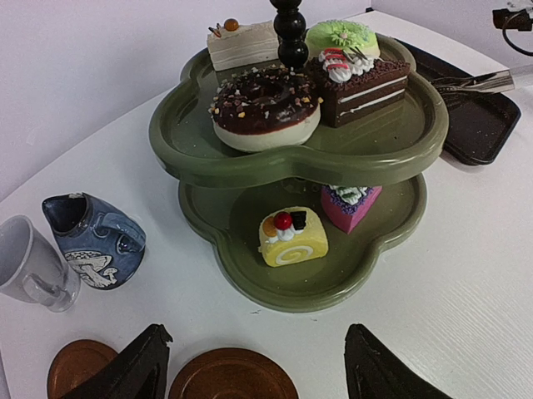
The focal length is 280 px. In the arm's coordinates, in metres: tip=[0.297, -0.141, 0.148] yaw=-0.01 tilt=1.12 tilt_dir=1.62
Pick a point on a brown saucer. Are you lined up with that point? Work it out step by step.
Brown saucer: at (233, 381)
Going straight down, the gripper lands at: (278, 367)
Offset right in the image ≈ -0.038 m
Offset up in the image ≈ -0.012 m
Image right, in the arm's axes = (cos(yaw), sin(yaw)) = (cos(-0.01), sin(-0.01)) = (1.000, -0.010)
Image up, in the arm's axes = (-sin(yaw), cos(yaw)) = (0.010, 1.000)
Move = offset right × image right + offset up × image up = -0.038 × (1.000, -0.010) + (-0.012) × (0.010, 1.000) = (-0.038, -0.012) m
New position = tip + move = (0.297, -0.141) + (-0.038, -0.012) = (0.259, -0.153) m
Distance to move = √((-0.038)² + (-0.012)²) = 0.040 m
Lined up (within 0.02 m)? 0.040 ≥ 0.02, so no
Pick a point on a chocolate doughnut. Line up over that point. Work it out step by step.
Chocolate doughnut: at (265, 104)
Going straight down, the gripper lands at: (278, 367)
Offset right in the image ≈ 0.005 m (measured parallel to the ground, though from here the point appears left of the landing spot)
Offset up in the image ≈ 0.116 m
Image right, in the arm's axes = (cos(yaw), sin(yaw)) = (cos(-0.01), sin(-0.01)) = (1.000, -0.010)
Image up, in the arm's axes = (-sin(yaw), cos(yaw)) = (0.010, 1.000)
Move = offset right × image right + offset up × image up = 0.005 × (1.000, -0.010) + 0.116 × (0.010, 1.000) = (0.006, 0.116) m
New position = tip + move = (0.297, -0.141) + (0.006, 0.116) = (0.303, -0.025) m
Distance to move = √(0.006² + 0.116²) = 0.116 m
Lined up to begin with (within 0.02 m)? 0.116 ≥ 0.02, so no
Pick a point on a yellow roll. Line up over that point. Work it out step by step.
Yellow roll: at (291, 237)
Going straight down, the gripper lands at: (278, 367)
Offset right in the image ≈ 0.015 m
Offset up in the image ≈ 0.098 m
Image right, in the arm's axes = (cos(yaw), sin(yaw)) = (cos(-0.01), sin(-0.01)) = (1.000, -0.010)
Image up, in the arm's axes = (-sin(yaw), cos(yaw)) = (0.010, 1.000)
Move = offset right × image right + offset up × image up = 0.015 × (1.000, -0.010) + 0.098 × (0.010, 1.000) = (0.016, 0.098) m
New position = tip + move = (0.297, -0.141) + (0.016, 0.098) = (0.313, -0.043) m
Distance to move = √(0.016² + 0.098²) = 0.099 m
Lined up to begin with (within 0.02 m)? 0.099 ≥ 0.02, so no
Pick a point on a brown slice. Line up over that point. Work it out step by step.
Brown slice: at (360, 83)
Going straight down, the gripper lands at: (278, 367)
Offset right in the image ≈ 0.064 m
Offset up in the image ≈ 0.135 m
Image right, in the arm's axes = (cos(yaw), sin(yaw)) = (cos(-0.01), sin(-0.01)) = (1.000, -0.010)
Image up, in the arm's axes = (-sin(yaw), cos(yaw)) = (0.010, 1.000)
Move = offset right × image right + offset up × image up = 0.064 × (1.000, -0.010) + 0.135 × (0.010, 1.000) = (0.065, 0.134) m
New position = tip + move = (0.297, -0.141) + (0.065, 0.134) = (0.362, -0.007) m
Distance to move = √(0.065² + 0.134²) = 0.149 m
Lined up to begin with (within 0.02 m)? 0.149 ≥ 0.02, so no
